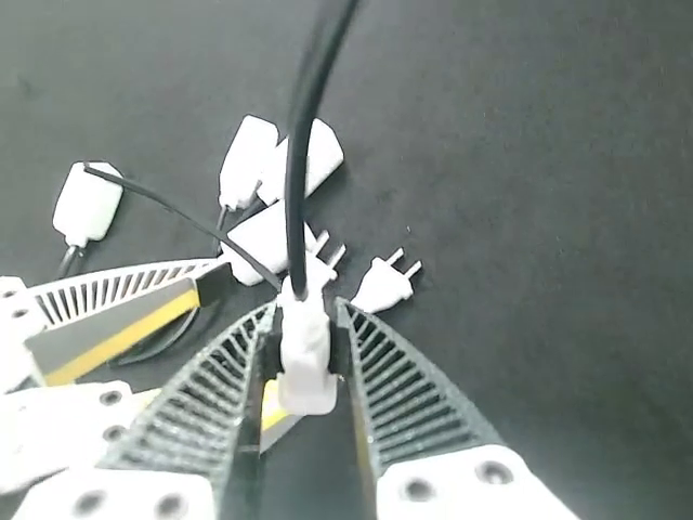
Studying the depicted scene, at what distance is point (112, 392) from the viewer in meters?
0.126

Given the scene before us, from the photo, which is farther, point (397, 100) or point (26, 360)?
point (397, 100)

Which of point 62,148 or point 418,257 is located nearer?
point 418,257

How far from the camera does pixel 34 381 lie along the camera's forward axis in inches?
5.71

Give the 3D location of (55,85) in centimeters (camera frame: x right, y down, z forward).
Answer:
(-24.3, -14.3, 42.2)

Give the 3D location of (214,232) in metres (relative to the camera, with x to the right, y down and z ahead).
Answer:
(-0.073, -0.012, 0.286)

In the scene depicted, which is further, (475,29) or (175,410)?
(475,29)

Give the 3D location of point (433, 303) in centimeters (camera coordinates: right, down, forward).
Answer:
(4.9, 2.7, 25.7)

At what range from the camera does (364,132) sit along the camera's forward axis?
1.042ft

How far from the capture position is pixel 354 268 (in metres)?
0.277

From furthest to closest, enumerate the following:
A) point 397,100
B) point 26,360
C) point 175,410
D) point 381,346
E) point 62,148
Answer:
1. point 62,148
2. point 397,100
3. point 26,360
4. point 381,346
5. point 175,410

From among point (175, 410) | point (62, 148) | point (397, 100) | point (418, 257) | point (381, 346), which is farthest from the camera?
point (62, 148)

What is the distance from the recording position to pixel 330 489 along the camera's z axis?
23.1 centimetres

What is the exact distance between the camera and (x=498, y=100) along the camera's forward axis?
0.302m

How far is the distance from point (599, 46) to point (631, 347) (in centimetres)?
18.7

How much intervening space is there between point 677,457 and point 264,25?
378 mm

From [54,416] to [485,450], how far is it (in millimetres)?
97

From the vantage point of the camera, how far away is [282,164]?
0.291m

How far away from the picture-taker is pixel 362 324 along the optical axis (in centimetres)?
12.6

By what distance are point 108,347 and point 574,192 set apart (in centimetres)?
23.5

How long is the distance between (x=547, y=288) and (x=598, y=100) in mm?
122

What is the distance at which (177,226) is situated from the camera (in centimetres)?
32.2

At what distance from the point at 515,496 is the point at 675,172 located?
248mm
